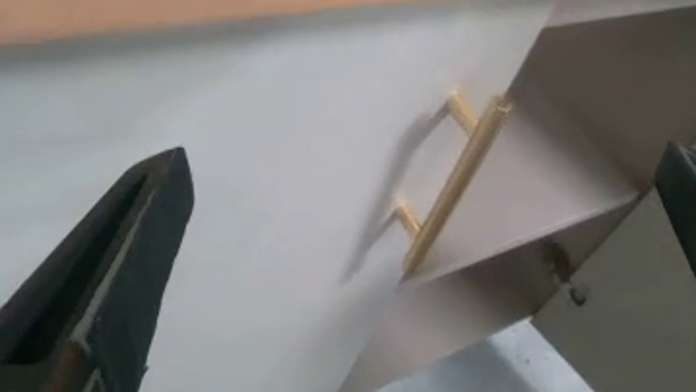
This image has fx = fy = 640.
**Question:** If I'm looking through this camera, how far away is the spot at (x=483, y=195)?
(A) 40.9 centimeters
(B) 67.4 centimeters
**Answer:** B

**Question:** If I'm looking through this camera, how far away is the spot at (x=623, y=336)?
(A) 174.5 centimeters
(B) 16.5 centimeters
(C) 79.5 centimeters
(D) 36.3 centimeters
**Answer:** C

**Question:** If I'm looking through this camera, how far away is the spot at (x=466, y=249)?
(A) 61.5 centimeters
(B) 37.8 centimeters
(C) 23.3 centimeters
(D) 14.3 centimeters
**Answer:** A

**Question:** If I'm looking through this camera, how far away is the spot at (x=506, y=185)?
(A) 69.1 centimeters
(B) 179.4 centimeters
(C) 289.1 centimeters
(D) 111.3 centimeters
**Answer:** A

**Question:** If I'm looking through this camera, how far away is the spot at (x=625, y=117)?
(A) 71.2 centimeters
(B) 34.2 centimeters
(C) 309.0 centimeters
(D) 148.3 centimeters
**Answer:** A

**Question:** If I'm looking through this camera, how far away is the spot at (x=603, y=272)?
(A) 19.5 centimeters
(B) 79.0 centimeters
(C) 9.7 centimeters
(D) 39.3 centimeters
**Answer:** B

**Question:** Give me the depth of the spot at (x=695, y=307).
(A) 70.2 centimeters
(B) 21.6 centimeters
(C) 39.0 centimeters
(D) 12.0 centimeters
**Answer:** A

